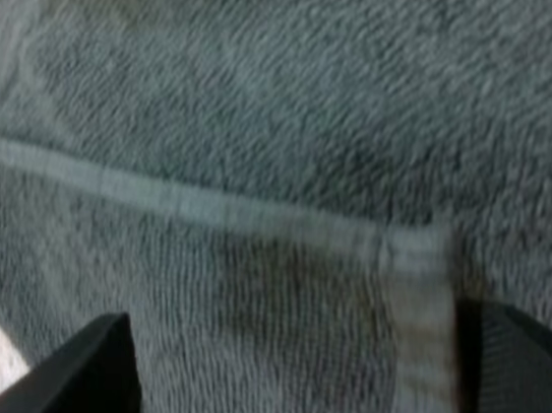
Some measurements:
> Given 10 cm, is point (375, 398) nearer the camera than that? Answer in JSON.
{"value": false}
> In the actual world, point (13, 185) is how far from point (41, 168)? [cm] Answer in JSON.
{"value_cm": 1.7}
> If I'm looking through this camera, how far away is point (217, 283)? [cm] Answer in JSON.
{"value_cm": 15.4}
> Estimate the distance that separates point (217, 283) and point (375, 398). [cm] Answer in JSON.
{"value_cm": 4.7}
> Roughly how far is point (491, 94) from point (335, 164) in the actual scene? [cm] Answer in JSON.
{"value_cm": 3.4}
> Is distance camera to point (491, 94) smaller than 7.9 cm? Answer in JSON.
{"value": false}
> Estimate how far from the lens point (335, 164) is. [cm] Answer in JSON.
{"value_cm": 12.9}
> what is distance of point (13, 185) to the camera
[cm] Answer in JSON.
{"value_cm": 20.0}
